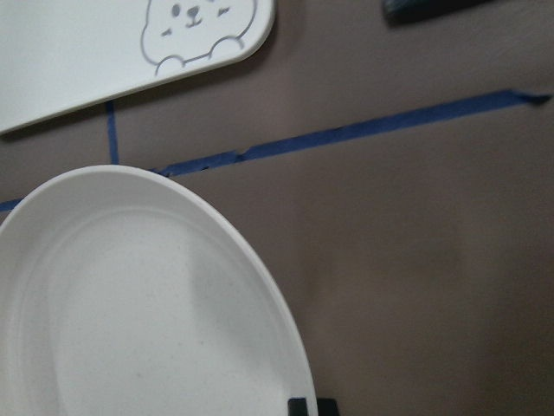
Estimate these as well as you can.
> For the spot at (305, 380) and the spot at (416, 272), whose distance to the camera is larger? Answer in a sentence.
The more distant is the spot at (416, 272).
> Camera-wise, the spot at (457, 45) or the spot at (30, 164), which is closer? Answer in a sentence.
The closer one is the spot at (457, 45).
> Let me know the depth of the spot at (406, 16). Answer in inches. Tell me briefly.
9.5 in or so.
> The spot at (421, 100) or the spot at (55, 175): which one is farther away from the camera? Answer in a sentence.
The spot at (55, 175) lies farther out.
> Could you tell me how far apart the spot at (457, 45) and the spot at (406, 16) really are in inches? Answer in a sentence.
I get 1.4 in.
